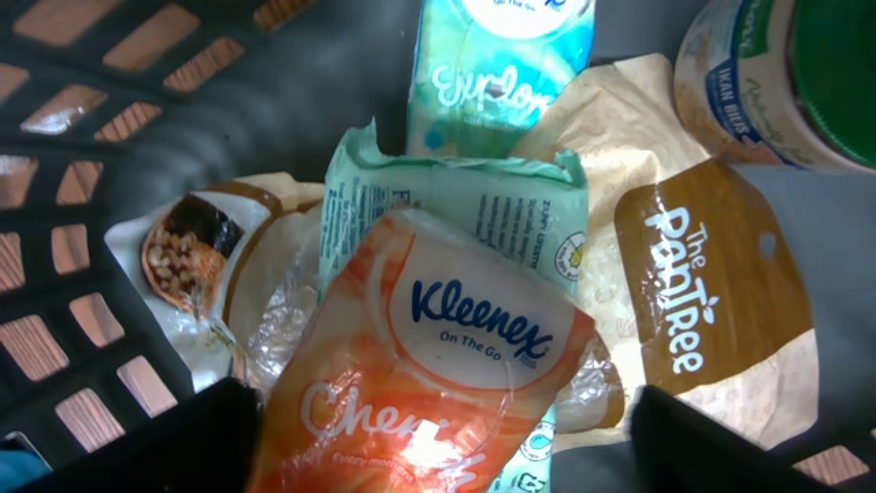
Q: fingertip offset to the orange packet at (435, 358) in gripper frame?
right: 0.000 m, up: 0.019 m, back: 0.007 m
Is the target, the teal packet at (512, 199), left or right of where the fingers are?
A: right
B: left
A
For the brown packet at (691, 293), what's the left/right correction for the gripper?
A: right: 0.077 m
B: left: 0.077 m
A
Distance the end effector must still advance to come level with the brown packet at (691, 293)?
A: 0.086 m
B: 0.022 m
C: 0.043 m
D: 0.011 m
C
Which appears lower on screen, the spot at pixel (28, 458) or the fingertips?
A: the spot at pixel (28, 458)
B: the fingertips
A
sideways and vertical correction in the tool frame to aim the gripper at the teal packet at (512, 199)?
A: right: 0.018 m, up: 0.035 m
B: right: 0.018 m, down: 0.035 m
A
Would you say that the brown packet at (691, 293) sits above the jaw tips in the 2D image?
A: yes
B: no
A
